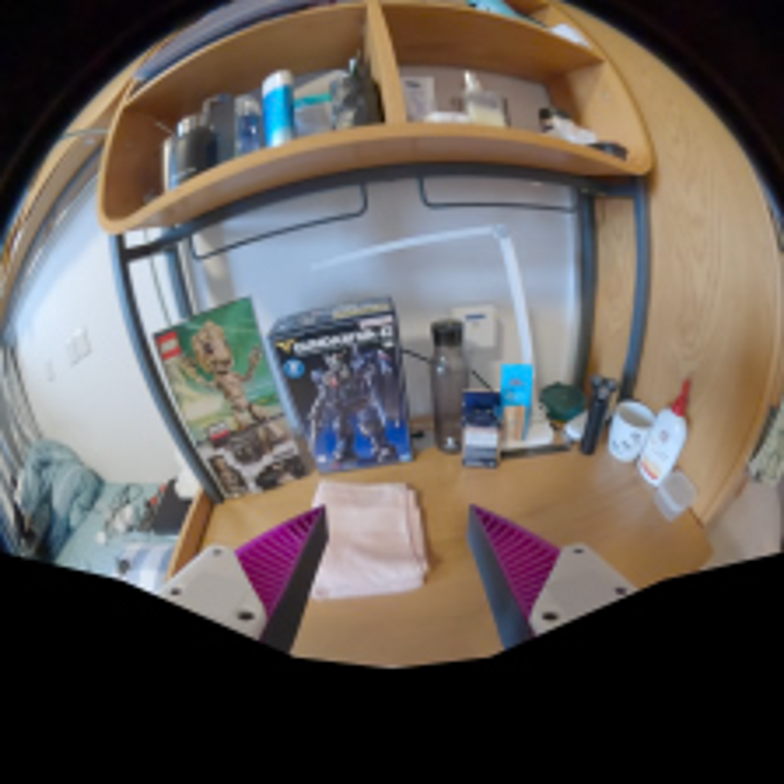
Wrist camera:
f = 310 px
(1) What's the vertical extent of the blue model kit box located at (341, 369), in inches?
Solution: 12.3 inches
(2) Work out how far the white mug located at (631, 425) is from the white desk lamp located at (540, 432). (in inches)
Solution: 7.9 inches
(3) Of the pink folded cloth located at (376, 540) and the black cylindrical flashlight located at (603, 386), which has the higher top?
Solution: the black cylindrical flashlight
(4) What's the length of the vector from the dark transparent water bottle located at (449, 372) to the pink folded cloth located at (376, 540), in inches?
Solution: 11.7 inches
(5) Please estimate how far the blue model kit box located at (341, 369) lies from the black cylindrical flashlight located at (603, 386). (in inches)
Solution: 17.9 inches
